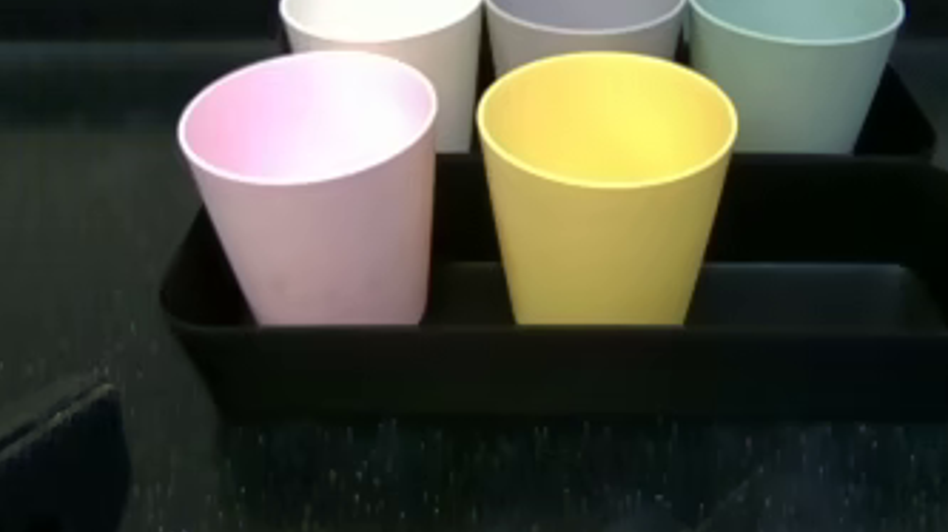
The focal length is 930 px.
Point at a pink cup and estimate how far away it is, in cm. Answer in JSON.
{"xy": [314, 186], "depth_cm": 23.7}
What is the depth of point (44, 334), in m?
0.321
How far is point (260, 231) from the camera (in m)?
0.248
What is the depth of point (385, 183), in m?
0.251
